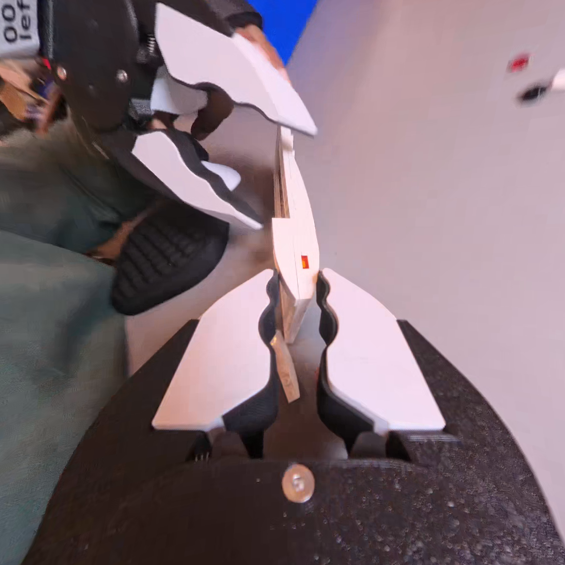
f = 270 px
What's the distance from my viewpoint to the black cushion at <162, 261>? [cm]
29.0 centimetres or so.
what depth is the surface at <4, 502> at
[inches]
Roughly 7.2 inches from the viewpoint.
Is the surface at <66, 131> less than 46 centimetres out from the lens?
Yes.
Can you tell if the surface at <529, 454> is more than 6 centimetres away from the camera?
Yes.
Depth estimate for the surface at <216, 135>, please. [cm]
About 36.9 centimetres from the camera.
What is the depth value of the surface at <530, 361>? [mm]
Around 110 millimetres.
